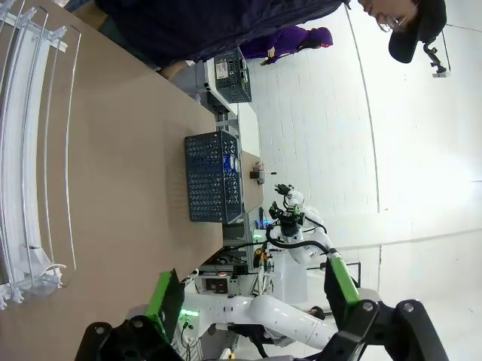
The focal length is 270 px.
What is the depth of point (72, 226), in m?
0.379
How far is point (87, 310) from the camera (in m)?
0.384
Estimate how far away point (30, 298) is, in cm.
27.2
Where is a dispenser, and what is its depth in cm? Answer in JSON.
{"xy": [30, 150], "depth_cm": 29.1}
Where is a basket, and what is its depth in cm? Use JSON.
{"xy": [204, 180], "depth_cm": 85.2}
